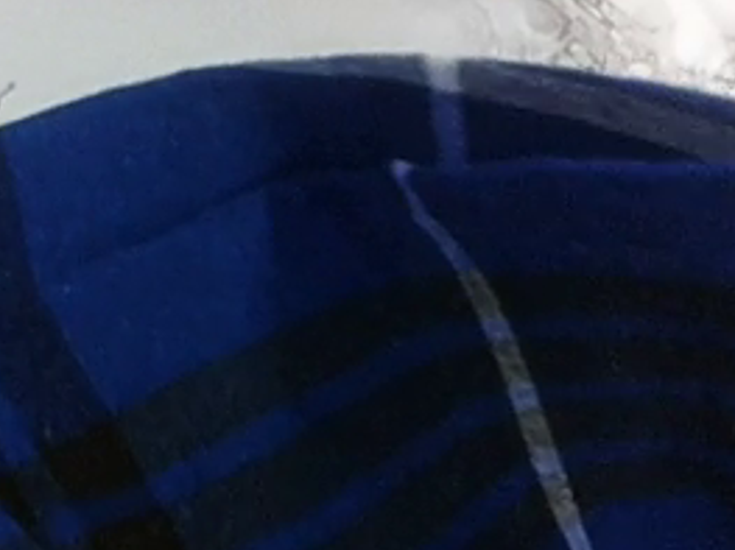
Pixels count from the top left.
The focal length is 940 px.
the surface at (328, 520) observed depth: 115 mm.
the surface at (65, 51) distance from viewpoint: 161 mm.
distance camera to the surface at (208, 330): 116 mm.
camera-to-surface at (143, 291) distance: 116 mm.
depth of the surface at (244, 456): 116 mm.
